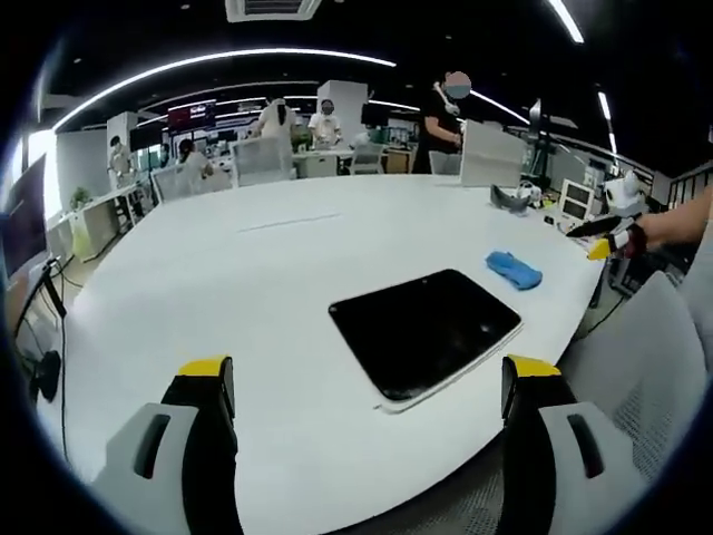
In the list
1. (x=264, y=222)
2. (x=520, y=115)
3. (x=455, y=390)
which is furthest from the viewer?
(x=520, y=115)

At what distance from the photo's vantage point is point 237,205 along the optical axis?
2.586ft

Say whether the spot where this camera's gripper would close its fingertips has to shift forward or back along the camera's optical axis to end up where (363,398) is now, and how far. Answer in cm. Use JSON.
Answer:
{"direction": "forward", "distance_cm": 7.6}

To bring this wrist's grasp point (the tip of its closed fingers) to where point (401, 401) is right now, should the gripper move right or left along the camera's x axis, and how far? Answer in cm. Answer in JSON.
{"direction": "right", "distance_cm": 3.5}

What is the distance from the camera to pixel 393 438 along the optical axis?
163 mm

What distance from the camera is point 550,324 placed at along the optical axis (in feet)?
0.903

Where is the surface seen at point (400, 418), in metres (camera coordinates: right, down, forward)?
(0.031, 0.140, 0.180)

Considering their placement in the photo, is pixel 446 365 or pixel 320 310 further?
pixel 320 310

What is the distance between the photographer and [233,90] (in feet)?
12.879

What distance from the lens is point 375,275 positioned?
0.391 metres

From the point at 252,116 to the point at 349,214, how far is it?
6.139 m

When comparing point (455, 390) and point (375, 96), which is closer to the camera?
point (455, 390)

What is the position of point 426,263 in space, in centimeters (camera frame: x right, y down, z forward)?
(11.0, -0.1, 43.0)

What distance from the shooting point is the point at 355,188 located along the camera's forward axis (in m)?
0.981

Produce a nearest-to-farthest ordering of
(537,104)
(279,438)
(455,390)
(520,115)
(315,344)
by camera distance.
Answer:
(279,438) → (455,390) → (315,344) → (537,104) → (520,115)

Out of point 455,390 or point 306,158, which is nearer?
point 455,390

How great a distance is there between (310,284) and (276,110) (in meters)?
2.233

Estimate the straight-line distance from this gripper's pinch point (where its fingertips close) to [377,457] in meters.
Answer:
0.112

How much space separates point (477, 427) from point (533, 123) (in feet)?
7.759

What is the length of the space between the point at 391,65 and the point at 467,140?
154.74 inches

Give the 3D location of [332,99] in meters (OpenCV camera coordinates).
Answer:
(-0.834, -4.004, 4.710)

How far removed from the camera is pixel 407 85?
15.497 feet

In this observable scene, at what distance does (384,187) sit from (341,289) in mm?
766

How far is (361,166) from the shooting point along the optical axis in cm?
304.5

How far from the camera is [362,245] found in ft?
1.611

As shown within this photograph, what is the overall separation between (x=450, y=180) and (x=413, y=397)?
4.502ft

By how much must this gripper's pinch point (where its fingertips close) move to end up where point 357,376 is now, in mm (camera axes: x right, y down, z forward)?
(-7, 65, 99)
